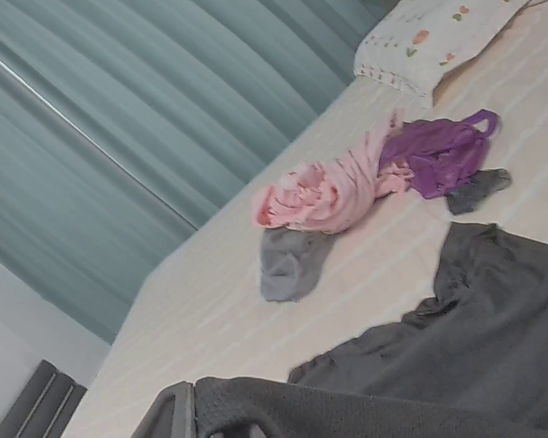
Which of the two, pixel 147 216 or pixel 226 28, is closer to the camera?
pixel 226 28

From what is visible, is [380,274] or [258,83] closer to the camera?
[380,274]

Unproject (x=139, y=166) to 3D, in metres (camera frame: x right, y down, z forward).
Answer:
(-0.783, -0.317, 1.771)

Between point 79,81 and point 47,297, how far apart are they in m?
1.956

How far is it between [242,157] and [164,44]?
2.405 ft

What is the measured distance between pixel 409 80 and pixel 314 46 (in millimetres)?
919

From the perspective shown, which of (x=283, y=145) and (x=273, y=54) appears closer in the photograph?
(x=273, y=54)

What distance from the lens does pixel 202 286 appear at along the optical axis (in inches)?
39.02

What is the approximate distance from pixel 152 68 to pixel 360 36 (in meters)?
1.072

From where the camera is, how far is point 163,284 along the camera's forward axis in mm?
1380

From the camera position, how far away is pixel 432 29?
0.683 metres

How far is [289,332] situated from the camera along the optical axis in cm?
54.3

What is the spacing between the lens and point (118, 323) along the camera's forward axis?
8.033 ft

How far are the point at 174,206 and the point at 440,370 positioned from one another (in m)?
1.805

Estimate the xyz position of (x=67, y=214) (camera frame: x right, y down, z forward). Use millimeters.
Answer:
(-1414, -36, 1918)

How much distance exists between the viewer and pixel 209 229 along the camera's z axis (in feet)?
4.747

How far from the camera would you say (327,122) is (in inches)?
47.11

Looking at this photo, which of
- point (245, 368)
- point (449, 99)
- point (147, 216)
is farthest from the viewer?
point (147, 216)

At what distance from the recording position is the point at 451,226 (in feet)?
1.413

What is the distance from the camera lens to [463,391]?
25.3 centimetres

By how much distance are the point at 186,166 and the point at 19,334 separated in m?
1.996

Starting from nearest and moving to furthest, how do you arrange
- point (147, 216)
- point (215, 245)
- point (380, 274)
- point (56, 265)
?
point (380, 274) → point (215, 245) → point (147, 216) → point (56, 265)

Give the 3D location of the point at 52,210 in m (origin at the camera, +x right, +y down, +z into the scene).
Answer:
(-1.539, -0.064, 1.903)
